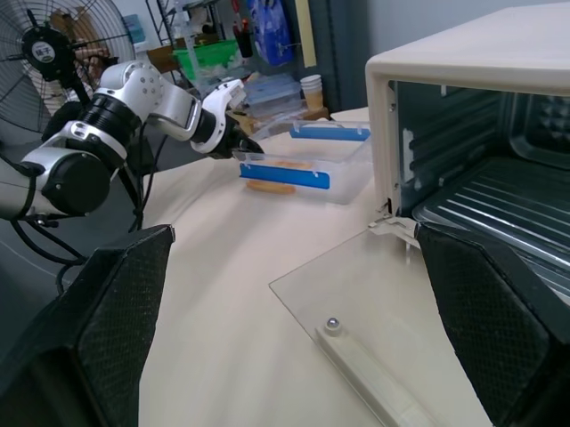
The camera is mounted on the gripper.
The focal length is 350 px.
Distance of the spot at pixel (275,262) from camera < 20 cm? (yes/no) no
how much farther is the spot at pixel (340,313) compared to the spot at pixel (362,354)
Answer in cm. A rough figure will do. ~5 cm
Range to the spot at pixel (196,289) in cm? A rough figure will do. ~39 cm
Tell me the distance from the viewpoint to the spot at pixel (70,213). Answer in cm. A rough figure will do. ~33 cm
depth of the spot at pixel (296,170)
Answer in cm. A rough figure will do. ~46 cm
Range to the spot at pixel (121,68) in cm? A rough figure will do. ~39 cm
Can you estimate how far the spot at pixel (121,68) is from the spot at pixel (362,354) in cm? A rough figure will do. ~38 cm
